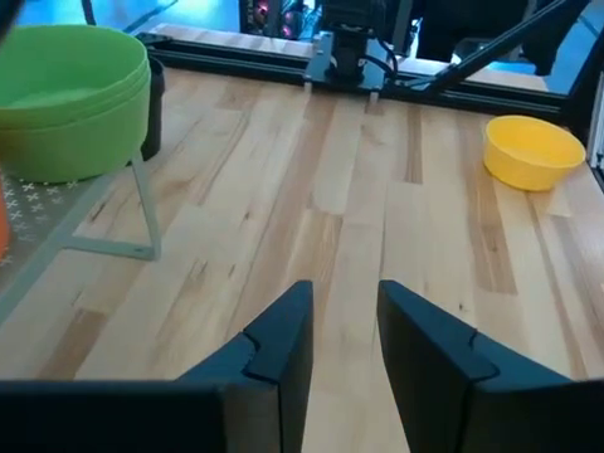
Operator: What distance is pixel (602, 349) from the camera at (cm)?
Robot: 34.3 centimetres
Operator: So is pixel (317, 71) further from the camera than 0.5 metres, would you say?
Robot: yep
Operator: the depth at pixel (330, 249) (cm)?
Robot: 41.4 centimetres
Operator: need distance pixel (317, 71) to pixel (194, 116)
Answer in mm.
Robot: 216 millimetres
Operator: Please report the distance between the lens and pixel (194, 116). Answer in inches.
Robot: 23.2 inches
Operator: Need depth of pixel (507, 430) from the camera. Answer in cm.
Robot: 4.8 centimetres
